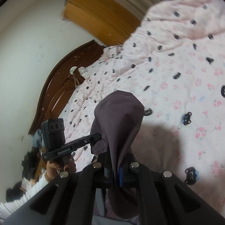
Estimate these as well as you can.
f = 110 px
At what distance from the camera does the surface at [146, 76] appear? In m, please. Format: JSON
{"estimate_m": 0.432}
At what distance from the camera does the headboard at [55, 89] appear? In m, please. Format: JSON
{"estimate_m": 1.295}
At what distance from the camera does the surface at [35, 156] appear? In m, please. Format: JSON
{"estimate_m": 1.000}
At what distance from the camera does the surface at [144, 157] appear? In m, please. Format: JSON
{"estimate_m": 0.232}
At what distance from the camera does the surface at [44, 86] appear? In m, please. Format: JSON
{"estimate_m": 1.225}
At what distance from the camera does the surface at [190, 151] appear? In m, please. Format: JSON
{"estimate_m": 0.151}
